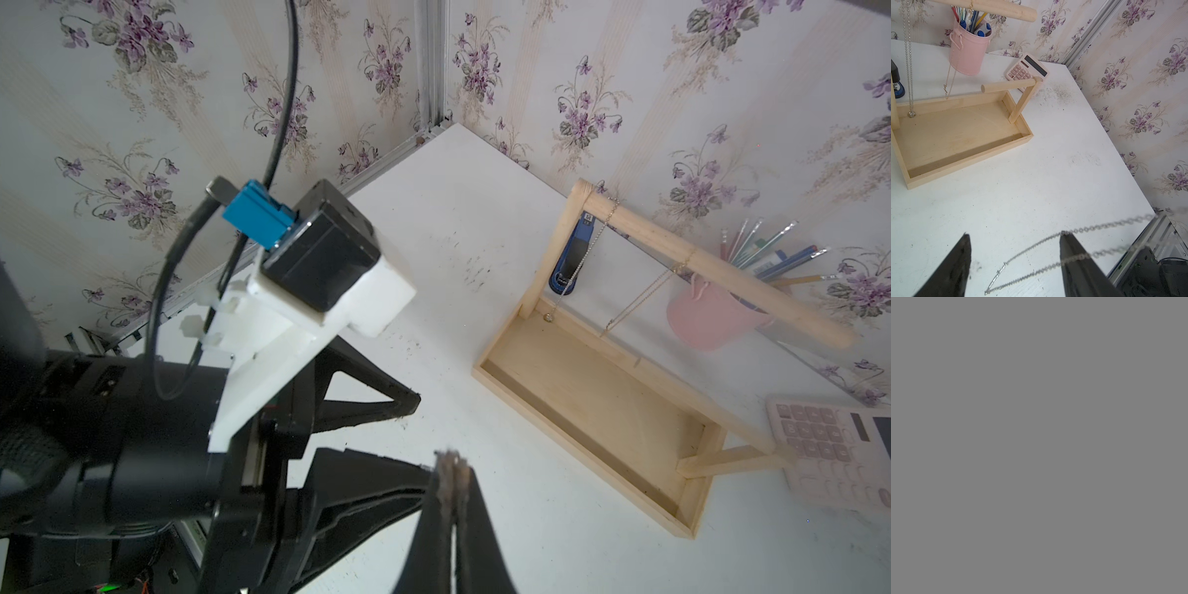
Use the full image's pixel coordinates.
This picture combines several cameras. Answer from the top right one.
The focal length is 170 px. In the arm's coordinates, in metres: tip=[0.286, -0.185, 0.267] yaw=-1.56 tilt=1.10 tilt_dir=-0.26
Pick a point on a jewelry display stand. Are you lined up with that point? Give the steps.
Jewelry display stand: pixel (957, 137)
Where the gripper would land, going straight down: (951, 253)
Error right in the image ~ -0.031 m (as if seen from straight overhead; perspective puts the point's pixel right of the landing spot)
Error up in the image ~ 0.215 m
Image right, in the arm's axes = (cos(yaw), sin(yaw)) = (cos(-1.56), sin(-1.56)) = (0.011, -1.000)
Image up, in the arm's axes = (-sin(yaw), cos(yaw)) = (1.000, 0.011)
Move = error right * image right + error up * image up = -0.031 * (0.011, -1.000) + 0.215 * (1.000, 0.011) = (0.215, 0.033) m
Goal = tip + move = (0.286, -0.185) + (0.215, 0.033) = (0.501, -0.152) m
Distance to move = sqrt(0.215**2 + 0.033**2) = 0.218 m
Lined up (within 0.02 m)? 0.218 >= 0.02, so no
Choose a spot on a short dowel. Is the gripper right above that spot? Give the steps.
Short dowel: pixel (1007, 87)
Where the gripper would land, going straight down: (951, 253)
Error right in the image ~ 0.031 m
Error up in the image ~ 0.257 m
Image right, in the arm's axes = (cos(yaw), sin(yaw)) = (cos(-1.56), sin(-1.56)) = (0.011, -1.000)
Image up, in the arm's axes = (-sin(yaw), cos(yaw)) = (1.000, 0.011)
Move = error right * image right + error up * image up = 0.031 * (0.011, -1.000) + 0.257 * (1.000, 0.011) = (0.257, -0.028) m
Goal = tip + move = (0.286, -0.185) + (0.257, -0.028) = (0.543, -0.213) m
Distance to move = sqrt(0.257**2 + (-0.028)**2) = 0.259 m
Lined up (within 0.02 m)? 0.259 >= 0.02, so no
